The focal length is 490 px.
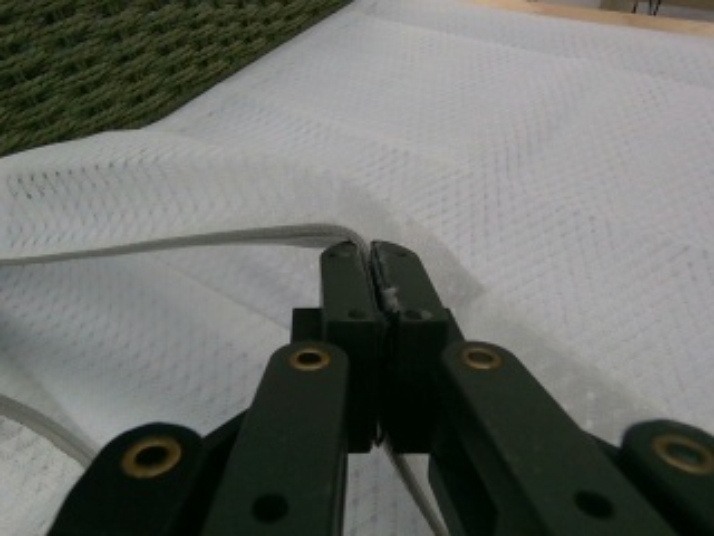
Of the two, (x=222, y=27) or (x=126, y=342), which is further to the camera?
(x=222, y=27)

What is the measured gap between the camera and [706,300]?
7.06 inches

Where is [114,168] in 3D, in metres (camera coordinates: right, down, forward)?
(-0.092, -0.038, 0.179)

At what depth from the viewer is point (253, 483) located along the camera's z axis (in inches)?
2.00

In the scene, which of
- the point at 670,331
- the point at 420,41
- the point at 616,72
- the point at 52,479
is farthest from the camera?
the point at 420,41

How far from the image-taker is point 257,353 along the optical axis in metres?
0.170

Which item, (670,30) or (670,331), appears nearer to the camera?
(670,331)

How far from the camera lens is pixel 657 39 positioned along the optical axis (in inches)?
12.82

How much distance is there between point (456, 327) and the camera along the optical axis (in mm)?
89

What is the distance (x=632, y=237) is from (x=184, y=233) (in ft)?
0.586

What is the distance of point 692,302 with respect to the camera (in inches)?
7.04

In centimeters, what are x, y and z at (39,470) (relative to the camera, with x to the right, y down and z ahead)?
(-10.0, 6.4, 14.8)

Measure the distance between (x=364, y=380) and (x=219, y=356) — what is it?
0.343 feet

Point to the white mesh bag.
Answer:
(581, 168)

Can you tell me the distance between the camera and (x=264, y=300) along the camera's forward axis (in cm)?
18.8

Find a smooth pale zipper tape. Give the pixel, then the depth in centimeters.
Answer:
[146,246], 18.2 centimeters

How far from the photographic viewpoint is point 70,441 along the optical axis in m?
0.154

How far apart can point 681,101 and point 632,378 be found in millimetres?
192

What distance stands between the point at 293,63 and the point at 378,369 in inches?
11.81
